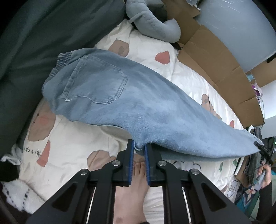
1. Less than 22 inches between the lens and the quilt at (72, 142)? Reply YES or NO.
YES
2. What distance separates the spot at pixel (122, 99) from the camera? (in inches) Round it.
around 8 inches
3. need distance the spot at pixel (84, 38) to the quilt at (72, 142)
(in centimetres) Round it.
around 30 centimetres
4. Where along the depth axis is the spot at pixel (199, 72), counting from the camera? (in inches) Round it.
around 20 inches
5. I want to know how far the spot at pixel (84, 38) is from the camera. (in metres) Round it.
around 0.21 metres
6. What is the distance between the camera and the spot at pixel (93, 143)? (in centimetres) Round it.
around 26 centimetres
